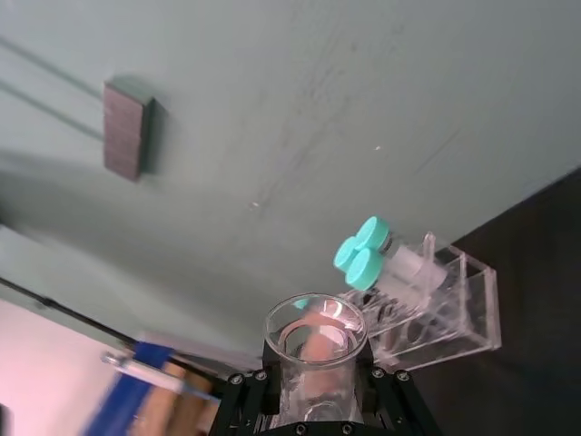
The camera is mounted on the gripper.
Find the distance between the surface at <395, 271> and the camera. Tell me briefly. From the lens, the surface at <395, 271> is about 289 mm away.
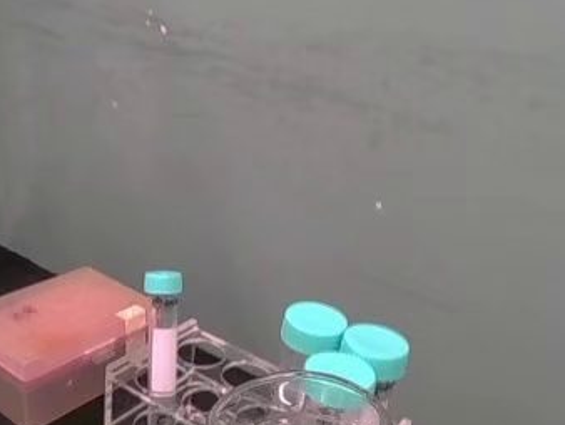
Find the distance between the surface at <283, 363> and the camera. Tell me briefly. From the lens, the surface at <283, 363> is about 351 mm away.
